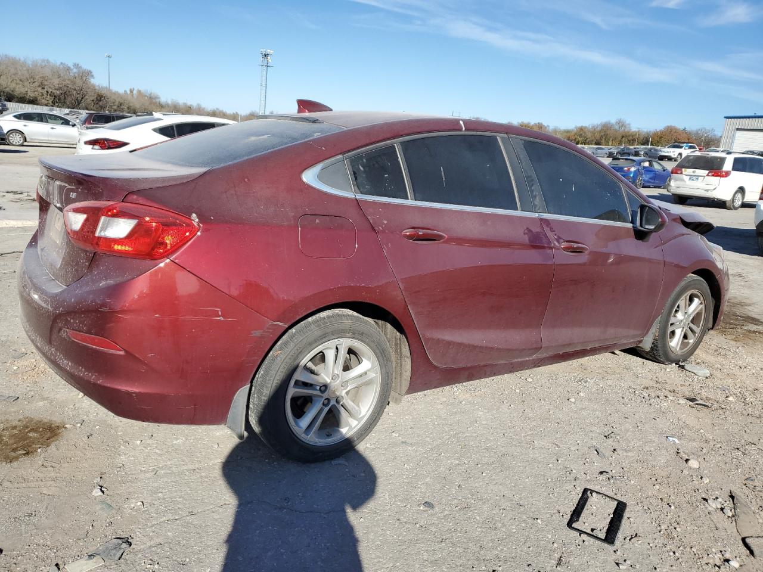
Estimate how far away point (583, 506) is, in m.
2.793
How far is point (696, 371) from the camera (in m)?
4.793
